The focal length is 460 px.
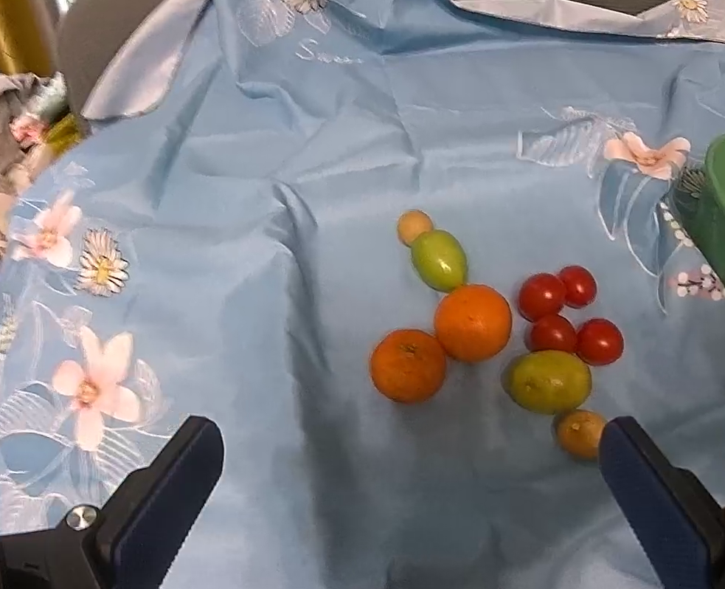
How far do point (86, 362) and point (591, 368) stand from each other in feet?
1.13

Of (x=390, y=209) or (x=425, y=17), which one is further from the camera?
(x=425, y=17)

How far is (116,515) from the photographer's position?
0.07 meters

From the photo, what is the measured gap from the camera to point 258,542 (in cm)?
20.8

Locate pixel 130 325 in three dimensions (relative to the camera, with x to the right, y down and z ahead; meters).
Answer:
(-0.170, 0.023, 0.300)

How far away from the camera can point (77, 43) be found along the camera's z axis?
482 mm

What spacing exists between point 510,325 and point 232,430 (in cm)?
17.4

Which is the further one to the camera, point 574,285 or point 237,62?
point 237,62

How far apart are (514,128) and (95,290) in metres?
0.40

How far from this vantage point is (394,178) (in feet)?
1.13

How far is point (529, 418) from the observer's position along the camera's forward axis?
0.23 m

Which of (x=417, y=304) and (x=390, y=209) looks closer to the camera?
(x=417, y=304)

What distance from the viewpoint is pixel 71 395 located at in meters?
0.27

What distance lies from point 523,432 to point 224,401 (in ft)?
0.58

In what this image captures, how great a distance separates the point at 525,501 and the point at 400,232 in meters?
0.20

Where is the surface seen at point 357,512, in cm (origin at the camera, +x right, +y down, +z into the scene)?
(-0.5, 11.2, 21.3)

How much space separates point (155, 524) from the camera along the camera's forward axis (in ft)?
0.25

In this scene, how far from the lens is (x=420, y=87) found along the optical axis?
46.1 centimetres

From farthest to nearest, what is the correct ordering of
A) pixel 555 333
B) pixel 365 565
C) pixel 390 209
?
pixel 390 209, pixel 555 333, pixel 365 565

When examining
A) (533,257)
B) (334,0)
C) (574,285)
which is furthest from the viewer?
(334,0)

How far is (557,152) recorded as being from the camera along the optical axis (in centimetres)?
34.4

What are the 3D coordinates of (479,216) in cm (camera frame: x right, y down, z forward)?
(8.8, -6.0, 33.4)

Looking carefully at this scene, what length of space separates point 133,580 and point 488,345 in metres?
0.21
